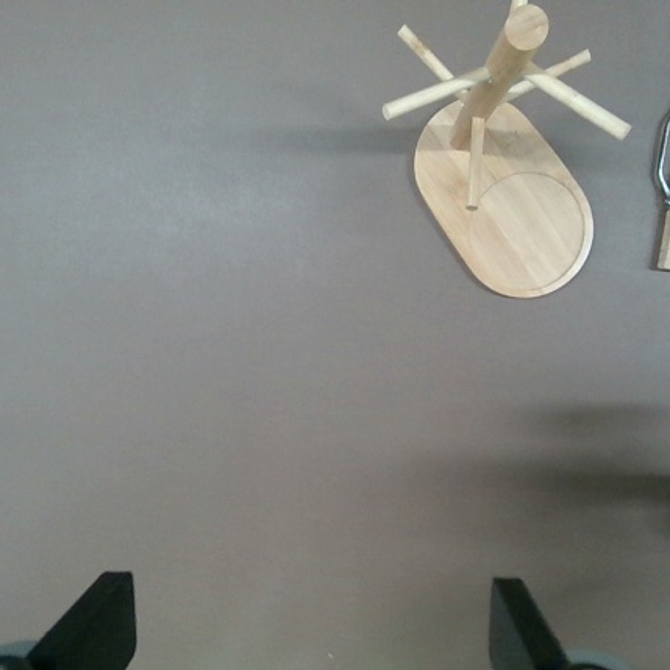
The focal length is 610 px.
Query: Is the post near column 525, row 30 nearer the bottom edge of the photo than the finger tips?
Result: No.
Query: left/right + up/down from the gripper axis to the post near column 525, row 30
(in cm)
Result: You'd move 10.8 cm to the right and 24.3 cm up.
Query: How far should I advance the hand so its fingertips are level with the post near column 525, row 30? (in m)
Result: Close to 0.195 m.
